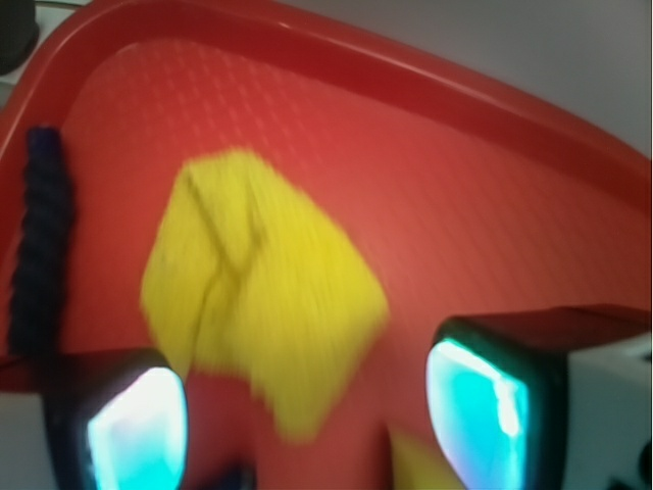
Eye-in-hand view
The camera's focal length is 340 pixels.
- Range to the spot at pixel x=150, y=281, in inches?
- 4.5 in
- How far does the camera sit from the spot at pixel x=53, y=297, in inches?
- 4.4 in
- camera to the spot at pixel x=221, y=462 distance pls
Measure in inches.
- 4.5 in
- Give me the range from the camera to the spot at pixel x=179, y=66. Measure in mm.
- 137 mm
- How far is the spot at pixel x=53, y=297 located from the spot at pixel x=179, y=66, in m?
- 0.102 m
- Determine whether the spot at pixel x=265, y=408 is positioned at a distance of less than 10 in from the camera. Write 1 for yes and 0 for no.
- 1
